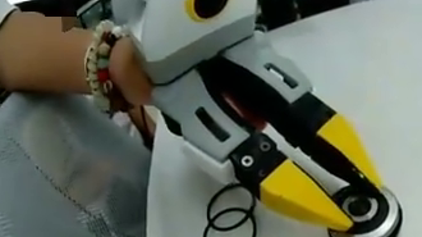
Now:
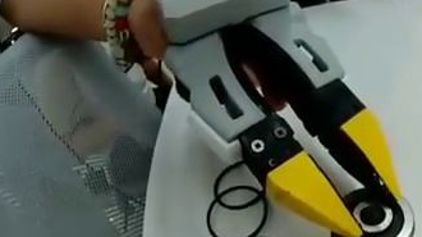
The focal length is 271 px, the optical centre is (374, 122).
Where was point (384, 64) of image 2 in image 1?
[353, 73]
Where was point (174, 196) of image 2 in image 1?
[173, 227]
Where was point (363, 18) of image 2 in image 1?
[331, 31]
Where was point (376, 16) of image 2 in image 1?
[343, 26]
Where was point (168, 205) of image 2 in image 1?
[168, 236]
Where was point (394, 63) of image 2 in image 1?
[363, 70]
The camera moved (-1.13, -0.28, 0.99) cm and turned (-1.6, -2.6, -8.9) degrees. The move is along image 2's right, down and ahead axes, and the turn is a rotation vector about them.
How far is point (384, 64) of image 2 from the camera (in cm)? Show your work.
Same point in image 1: (353, 73)
Lens distortion: small
Without the rotation = (353, 73) rotated by (1.6, 2.6, 8.9) degrees = (374, 64)
Shift in x = 374 - 384 = -10 px
Pixels from centre = 374 - 374 = 0 px
Depth = (focal length * move right - pixels from centre * move ahead) / shift = (271 * (-1.13) - 0 * 0.99) / (-10) = (-306.23 - 0) / (-10) = -306.23 / (-10) = 30.6 cm
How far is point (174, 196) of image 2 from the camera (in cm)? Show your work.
Same point in image 1: (173, 227)
Lens distortion: too large to triangulate
Depth by eye ~ 15.5 cm
